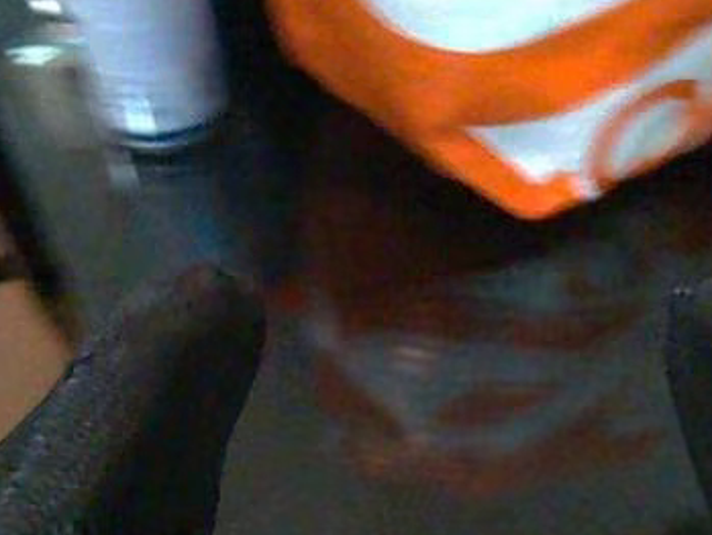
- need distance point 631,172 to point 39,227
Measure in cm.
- around 24.4 centimetres
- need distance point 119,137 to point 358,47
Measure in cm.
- around 12.8 centimetres
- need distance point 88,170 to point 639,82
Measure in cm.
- around 23.4 centimetres
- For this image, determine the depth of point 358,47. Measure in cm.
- around 29.6 centimetres
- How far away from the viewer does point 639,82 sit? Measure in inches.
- around 11.3 inches
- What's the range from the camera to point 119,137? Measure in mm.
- around 366 millimetres
